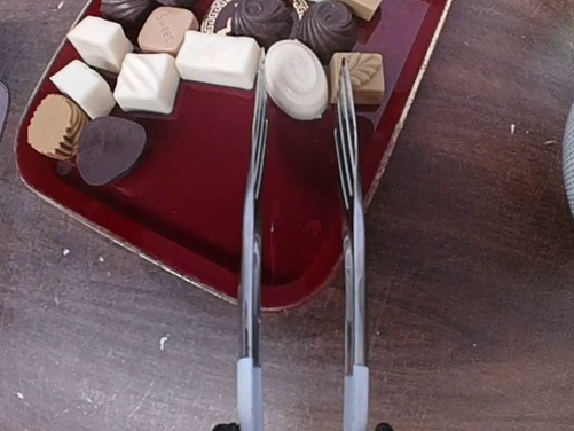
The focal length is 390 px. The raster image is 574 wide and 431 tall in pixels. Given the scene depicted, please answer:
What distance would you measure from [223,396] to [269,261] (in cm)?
6.5

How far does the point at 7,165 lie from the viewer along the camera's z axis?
0.587 feet

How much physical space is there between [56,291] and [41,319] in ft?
0.062

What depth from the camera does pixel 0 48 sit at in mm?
188

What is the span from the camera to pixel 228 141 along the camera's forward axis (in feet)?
0.565

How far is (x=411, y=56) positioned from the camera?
0.167 m

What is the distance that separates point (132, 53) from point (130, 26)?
14mm

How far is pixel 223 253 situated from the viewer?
0.167 meters

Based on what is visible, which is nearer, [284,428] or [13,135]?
[284,428]

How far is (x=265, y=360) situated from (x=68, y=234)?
11.4cm

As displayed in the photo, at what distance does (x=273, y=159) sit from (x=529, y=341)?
5.95 inches

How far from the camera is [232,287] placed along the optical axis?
0.499ft

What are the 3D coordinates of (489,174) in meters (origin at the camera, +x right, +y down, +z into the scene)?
(0.096, -0.020, 0.166)

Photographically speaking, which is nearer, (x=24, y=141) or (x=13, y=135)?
(x=24, y=141)

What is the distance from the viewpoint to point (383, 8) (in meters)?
0.176

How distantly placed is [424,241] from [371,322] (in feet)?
0.140

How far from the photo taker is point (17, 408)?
6.49 inches

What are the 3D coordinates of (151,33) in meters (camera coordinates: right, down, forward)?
(-0.066, -0.088, 0.167)

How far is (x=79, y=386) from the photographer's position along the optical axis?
6.49 inches

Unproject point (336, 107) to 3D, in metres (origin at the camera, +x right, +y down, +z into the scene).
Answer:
(0.022, -0.049, 0.171)
